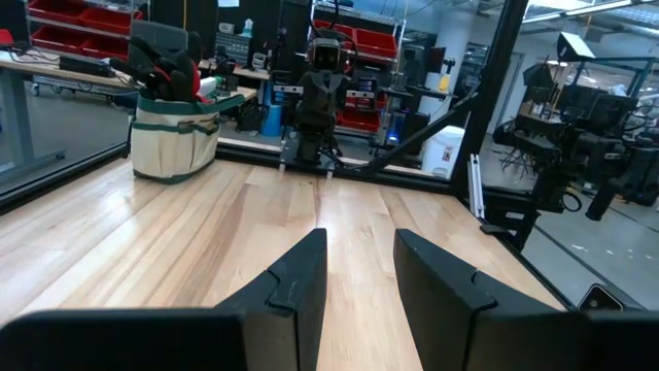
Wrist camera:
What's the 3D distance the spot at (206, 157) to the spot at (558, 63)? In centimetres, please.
It comes to 535.9 centimetres.

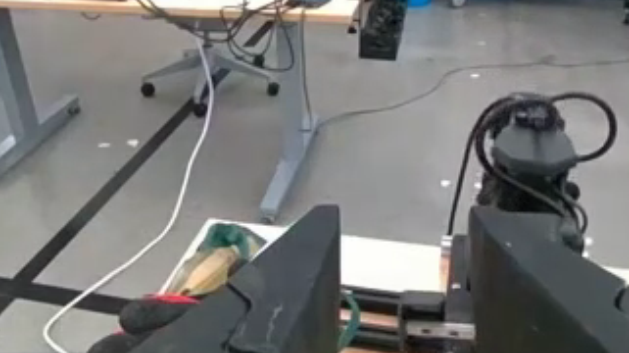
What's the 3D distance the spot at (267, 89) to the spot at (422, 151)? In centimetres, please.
It comes to 94.4 centimetres.

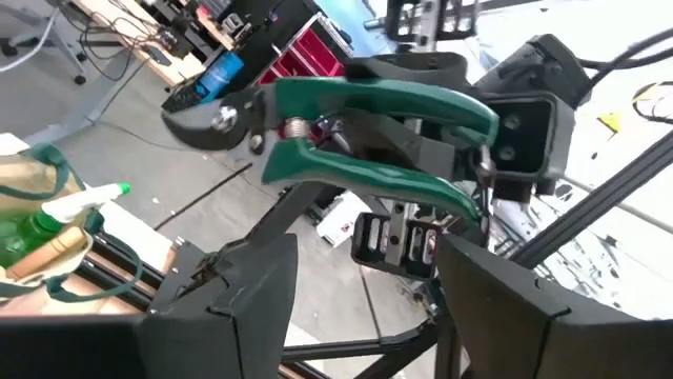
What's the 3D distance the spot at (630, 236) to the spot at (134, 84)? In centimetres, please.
It comes to 469.6 centimetres.

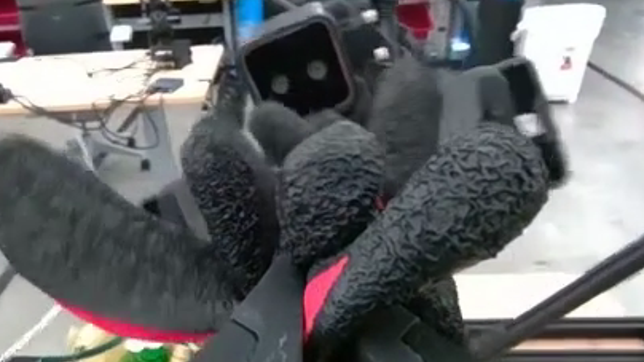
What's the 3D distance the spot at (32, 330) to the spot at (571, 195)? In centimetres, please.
It comes to 250.4 centimetres.

